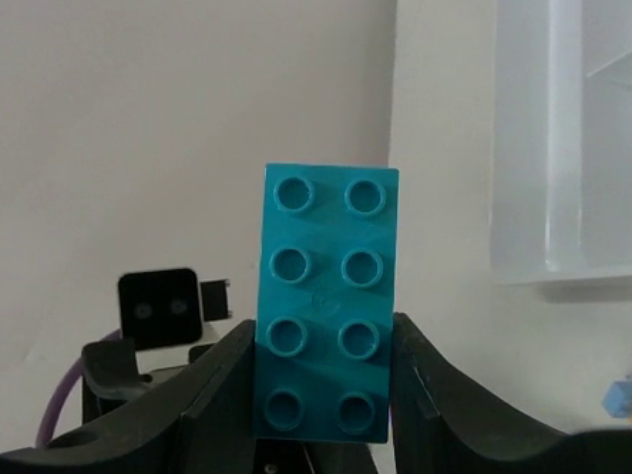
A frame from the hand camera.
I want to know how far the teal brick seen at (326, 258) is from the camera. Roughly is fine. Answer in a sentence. The camera is 13 cm from the teal brick seen at (326, 258).
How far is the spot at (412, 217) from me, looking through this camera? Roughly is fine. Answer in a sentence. I'd estimate 64 cm.
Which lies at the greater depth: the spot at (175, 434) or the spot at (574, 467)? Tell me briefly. Probably the spot at (175, 434).
